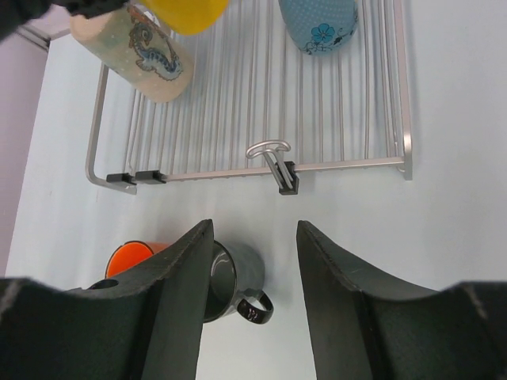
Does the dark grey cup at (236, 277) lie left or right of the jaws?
left

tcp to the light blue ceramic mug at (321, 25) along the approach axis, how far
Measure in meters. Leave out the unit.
0.261

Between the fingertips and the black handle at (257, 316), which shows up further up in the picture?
the fingertips

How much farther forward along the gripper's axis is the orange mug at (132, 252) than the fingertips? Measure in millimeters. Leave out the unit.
113

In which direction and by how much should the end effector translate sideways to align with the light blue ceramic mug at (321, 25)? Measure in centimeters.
6.9 right

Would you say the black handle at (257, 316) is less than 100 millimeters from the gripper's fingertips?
nope

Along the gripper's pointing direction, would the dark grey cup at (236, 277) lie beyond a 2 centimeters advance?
yep

